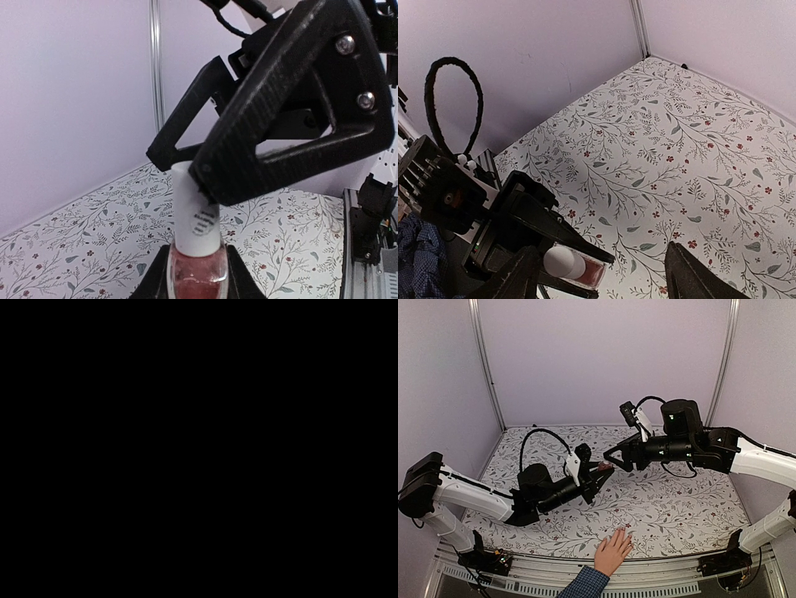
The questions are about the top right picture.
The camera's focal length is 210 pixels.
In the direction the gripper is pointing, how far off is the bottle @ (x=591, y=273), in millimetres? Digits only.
8
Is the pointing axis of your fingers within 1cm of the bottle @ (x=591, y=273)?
No.
